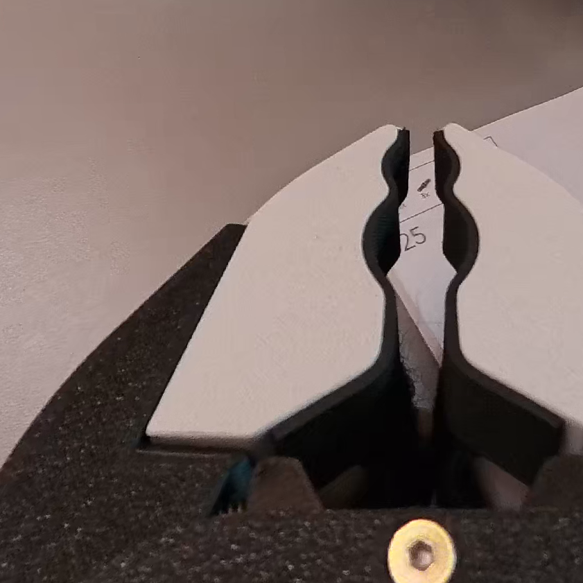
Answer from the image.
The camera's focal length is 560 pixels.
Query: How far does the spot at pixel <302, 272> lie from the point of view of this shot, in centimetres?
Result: about 8.9 cm
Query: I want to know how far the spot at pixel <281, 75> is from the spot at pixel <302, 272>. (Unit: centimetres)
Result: about 15.0 cm
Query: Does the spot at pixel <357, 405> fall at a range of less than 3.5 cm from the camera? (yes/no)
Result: no
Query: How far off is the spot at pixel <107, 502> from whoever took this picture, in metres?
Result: about 0.070 m
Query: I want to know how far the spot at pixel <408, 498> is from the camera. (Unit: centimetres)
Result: about 15.3 cm
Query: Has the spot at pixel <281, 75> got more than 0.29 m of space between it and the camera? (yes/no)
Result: no
